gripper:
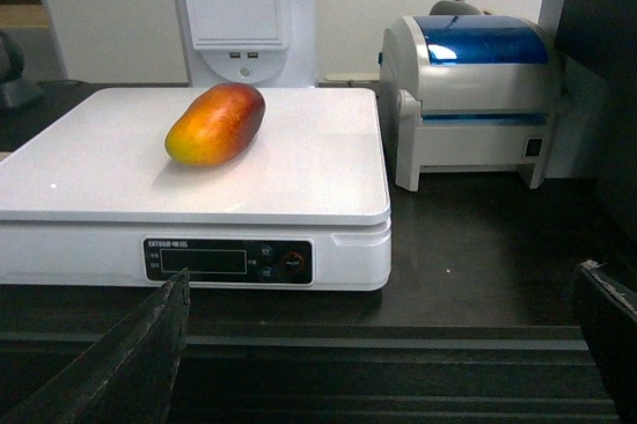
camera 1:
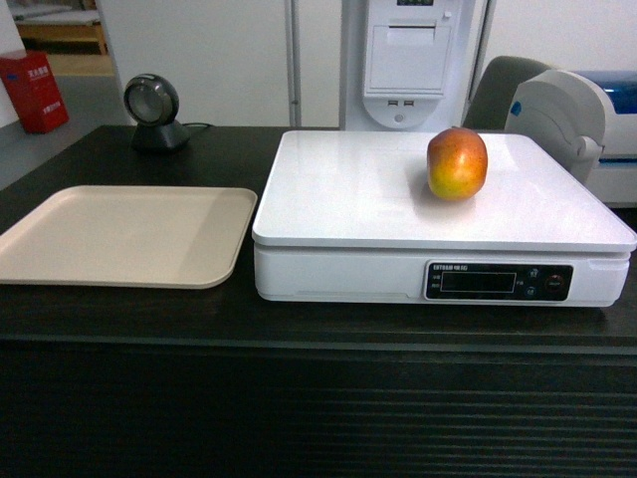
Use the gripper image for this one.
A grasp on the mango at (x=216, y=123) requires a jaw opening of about 2.4 inches.
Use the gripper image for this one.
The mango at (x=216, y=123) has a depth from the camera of 15.3 inches.
